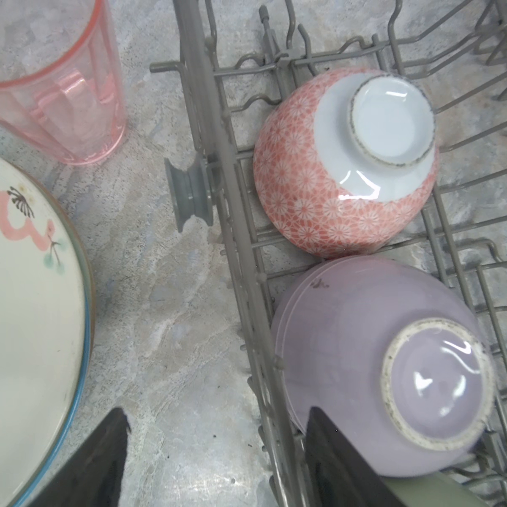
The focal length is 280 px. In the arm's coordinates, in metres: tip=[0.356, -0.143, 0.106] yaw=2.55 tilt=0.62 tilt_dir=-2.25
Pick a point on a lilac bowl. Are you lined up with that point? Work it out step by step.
Lilac bowl: pixel (387, 351)
Going straight down, the gripper lands at: (203, 366)
Offset right in the image ~ 0.076 m
Offset up in the image ~ 0.018 m
Image right, in the arm's axes = (cos(yaw), sin(yaw)) = (cos(2.55), sin(2.55)) = (-0.830, 0.558)
Image up, in the arm's axes = (-sin(yaw), cos(yaw)) = (-0.558, -0.830)
Move = offset right * image right + offset up * image up = 0.076 * (-0.830, 0.558) + 0.018 * (-0.558, -0.830) = (-0.073, 0.027) m
Target = tip + move = (0.356, -0.143) + (-0.073, 0.027) = (0.283, -0.116) m
Distance to move = sqrt((-0.073)**2 + 0.027**2) = 0.078 m
Lined up (within 0.02 m)? 0.078 >= 0.02, so no
